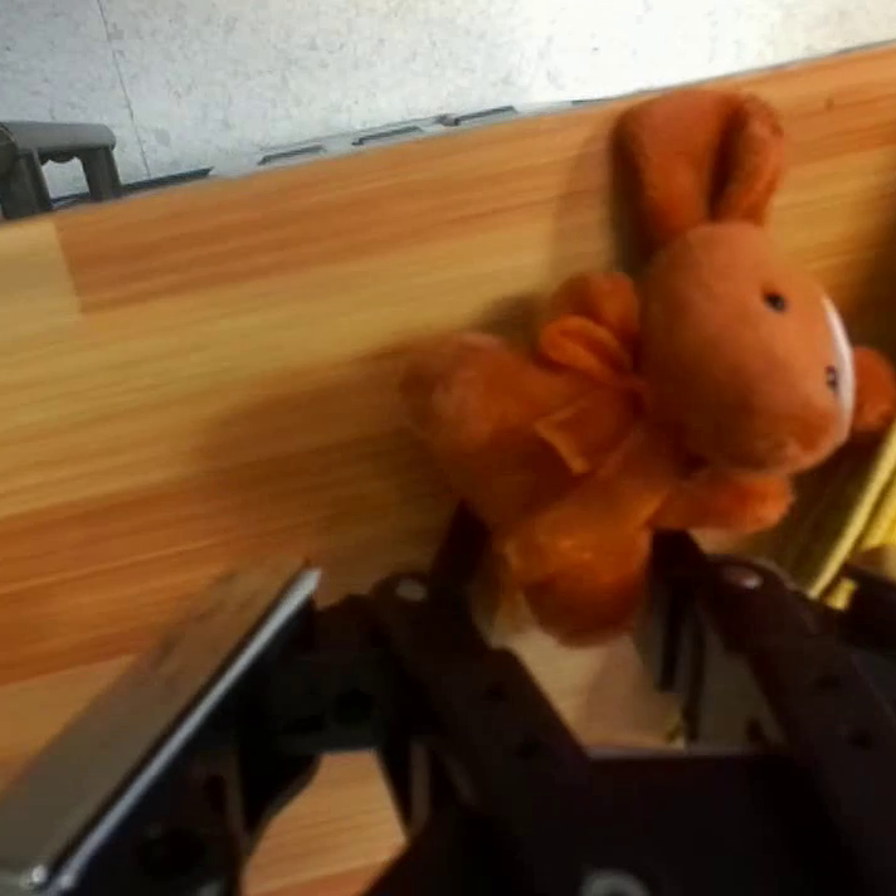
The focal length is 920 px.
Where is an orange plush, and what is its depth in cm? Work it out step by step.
Pixel: (694, 384)
Opposite edges: (456, 490), (785, 258)
Size in pixels = √((785 - 456)² + (490 - 258)²) = 403 px
Physical size ≈ 6.0 cm
Distance from the camera = focal length × physical size / size in pixels = 920 × 6.0 / 403 = 13.7 cm
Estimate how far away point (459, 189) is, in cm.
15.2
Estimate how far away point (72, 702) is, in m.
0.17
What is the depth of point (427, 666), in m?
0.11
